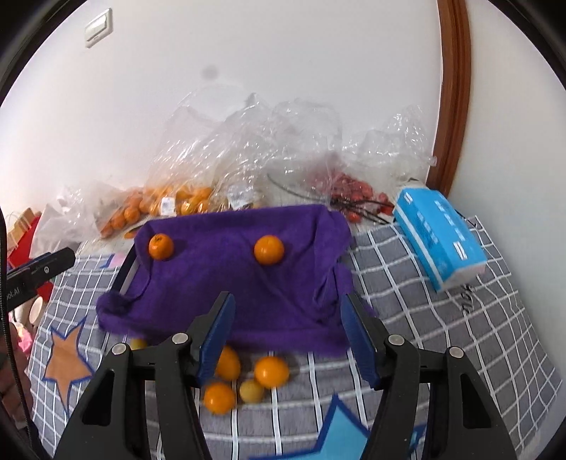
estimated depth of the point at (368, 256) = 30 centimeters.
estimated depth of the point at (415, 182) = 45 centimeters.
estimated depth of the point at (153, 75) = 29 centimeters.
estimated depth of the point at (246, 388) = 17 centimeters.
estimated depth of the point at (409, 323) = 21 centimeters.
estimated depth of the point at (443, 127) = 38 centimeters.
